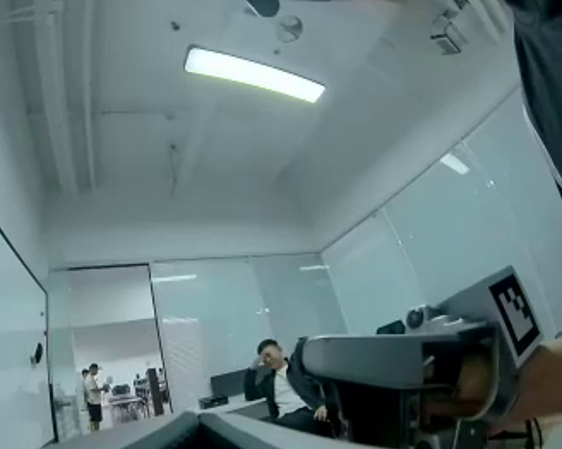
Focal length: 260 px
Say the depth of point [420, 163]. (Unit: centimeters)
Point [420, 163] sits about 304.9 centimeters away.
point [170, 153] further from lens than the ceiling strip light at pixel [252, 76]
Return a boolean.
true
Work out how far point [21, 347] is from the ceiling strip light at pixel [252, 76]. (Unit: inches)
That's roughly 85.9 inches.
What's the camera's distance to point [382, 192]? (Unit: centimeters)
337.8 centimeters, roughly.
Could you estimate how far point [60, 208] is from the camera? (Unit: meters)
I'd say 2.311 meters.
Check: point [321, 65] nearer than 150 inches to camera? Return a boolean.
true
